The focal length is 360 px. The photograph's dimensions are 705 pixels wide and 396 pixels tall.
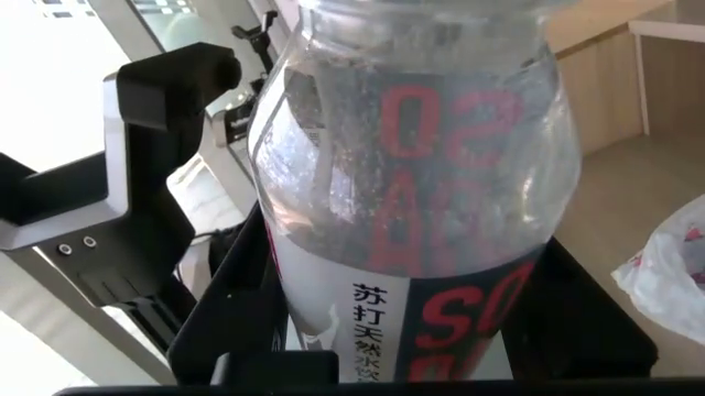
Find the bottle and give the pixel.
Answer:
(418, 187)

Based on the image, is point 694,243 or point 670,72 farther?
point 670,72

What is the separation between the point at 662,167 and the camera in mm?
722

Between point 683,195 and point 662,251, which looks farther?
point 683,195

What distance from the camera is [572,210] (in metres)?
0.738

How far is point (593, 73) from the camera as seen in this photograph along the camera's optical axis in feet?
2.423

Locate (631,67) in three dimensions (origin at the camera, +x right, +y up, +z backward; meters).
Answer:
(0.579, 0.265, -0.727)

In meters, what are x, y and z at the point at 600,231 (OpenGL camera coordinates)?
(0.470, -0.066, -0.665)

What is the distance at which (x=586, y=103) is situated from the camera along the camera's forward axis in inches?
30.28

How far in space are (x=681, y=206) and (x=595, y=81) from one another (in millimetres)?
294

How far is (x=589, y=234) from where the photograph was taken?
2.205 feet

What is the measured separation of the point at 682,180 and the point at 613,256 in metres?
0.231

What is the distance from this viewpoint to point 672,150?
74.8cm

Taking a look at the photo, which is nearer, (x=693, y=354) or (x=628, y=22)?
(x=693, y=354)

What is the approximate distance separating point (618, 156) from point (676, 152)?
0.099 metres

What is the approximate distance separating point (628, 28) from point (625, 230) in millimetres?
416

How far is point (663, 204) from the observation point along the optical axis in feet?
2.125

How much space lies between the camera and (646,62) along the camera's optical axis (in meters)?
0.711
